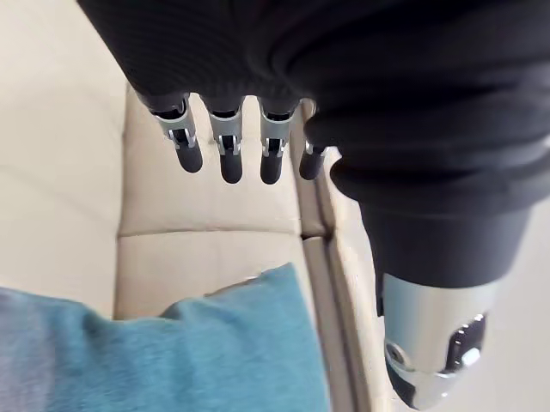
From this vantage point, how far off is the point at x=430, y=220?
Maybe 6.3 cm.
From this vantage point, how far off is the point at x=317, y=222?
Maybe 53.9 cm.
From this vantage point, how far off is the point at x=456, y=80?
Maybe 4.7 cm.
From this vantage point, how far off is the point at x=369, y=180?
Maybe 6.8 cm.
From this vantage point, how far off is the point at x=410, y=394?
Maybe 11.5 cm.
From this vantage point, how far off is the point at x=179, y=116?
Maybe 13.1 cm.
